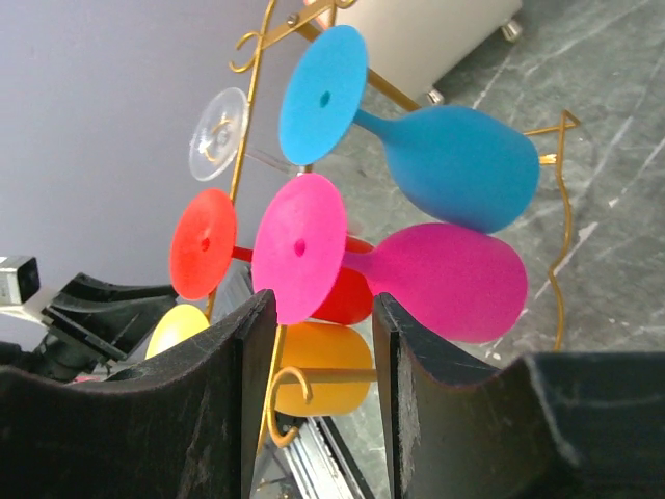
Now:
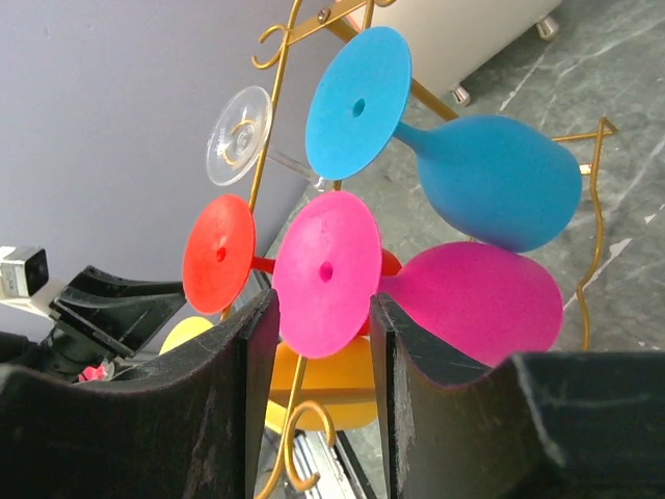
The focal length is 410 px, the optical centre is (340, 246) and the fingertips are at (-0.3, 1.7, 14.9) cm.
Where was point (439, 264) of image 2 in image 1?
[409, 244]
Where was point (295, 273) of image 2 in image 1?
[273, 252]
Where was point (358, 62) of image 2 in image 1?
[323, 58]
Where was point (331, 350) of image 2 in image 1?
[304, 315]
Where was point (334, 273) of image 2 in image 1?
[306, 248]
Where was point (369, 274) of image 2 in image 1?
[337, 247]
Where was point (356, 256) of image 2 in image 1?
[326, 231]
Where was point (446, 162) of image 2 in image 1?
[410, 149]
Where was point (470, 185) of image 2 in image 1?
[433, 169]
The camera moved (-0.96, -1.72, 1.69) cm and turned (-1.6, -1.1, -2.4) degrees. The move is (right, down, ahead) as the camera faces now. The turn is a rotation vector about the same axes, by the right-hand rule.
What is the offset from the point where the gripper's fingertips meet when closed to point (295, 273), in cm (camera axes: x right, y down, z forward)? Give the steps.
Match in image 1: (273, 252)
Lens distortion: small
With the camera's turn undone = (273, 252) rotated by (1.6, 1.1, 2.4) degrees = (281, 238)
Disparity in y = 238 − 273 = -35 px
Pixels from centre = 238 − 246 = -8 px
Depth = (focal length × move down − pixels from centre × move ahead) ÷ disparity = (410 × (-1.72) − (-8) × 1.69) ÷ (-35) = (-705.2 − (-13.52)) ÷ (-35) = -691.68 ÷ (-35) = 19.8 cm
Right of the camera = (x − centre x) × depth ÷ focal length = (295 − 340) × 19.8 ÷ 410 = -2.2 cm
Down from the camera = (y − centre y) × depth ÷ focal length = (273 − 246) × 19.8 ÷ 410 = 1.3 cm
From the fingertips = (right, down, depth) − fingertips = (-2.2, 1.3, 19.8) − (-0.3, 1.7, 14.9) = (-1.9, -0.4, 4.9) cm
Would closing now pinch that exact spot? no
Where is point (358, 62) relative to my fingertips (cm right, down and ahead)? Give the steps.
Match in image 1: (323, 58)
Lens distortion: small
With the camera's turn undone = (323, 58) rotated by (1.6, 1.1, 2.4) degrees = (339, 44)
Disparity in x = 339 − 358 = -19 px
Pixels from centre = 339 − 340 = -1 px
Depth = (focal length × move right − pixels from centre × move ahead) ÷ disparity = (410 × (-0.96) − (-1) × 1.69) ÷ (-19) = (-393.6 − (-1.69)) ÷ (-19) = -391.91 ÷ (-19) = 20.6 cm
Right of the camera = (x − centre x) × depth ÷ focal length = (358 − 340) × 20.6 ÷ 410 = 0.9 cm
Down from the camera = (y − centre y) × depth ÷ focal length = (62 − 246) × 20.6 ÷ 410 = -9.2 cm
From the fingertips = (right, down, depth) − fingertips = (0.9, -9.2, 20.6) − (-0.3, 1.7, 14.9) = (1.2, -10.9, 5.7) cm
Would closing now pinch that exact spot? no
